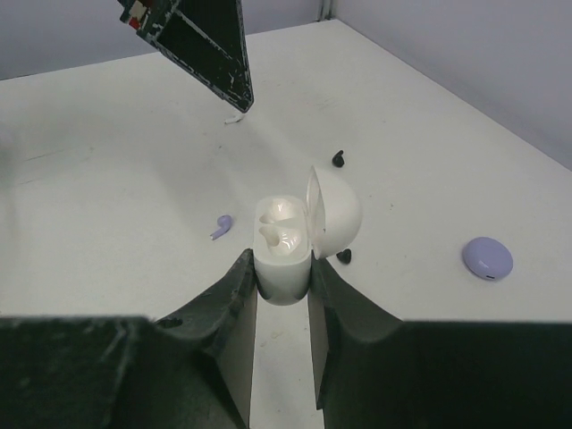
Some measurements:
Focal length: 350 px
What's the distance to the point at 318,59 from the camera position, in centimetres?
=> Roughly 65.2 cm
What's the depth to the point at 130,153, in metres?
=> Roughly 0.446 m
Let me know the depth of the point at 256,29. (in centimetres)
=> Roughly 78.8 cm
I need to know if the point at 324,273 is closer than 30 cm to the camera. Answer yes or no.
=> Yes
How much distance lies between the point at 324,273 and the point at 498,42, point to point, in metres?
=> Roughly 0.610 m
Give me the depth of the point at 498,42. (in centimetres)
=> Roughly 54.3 cm
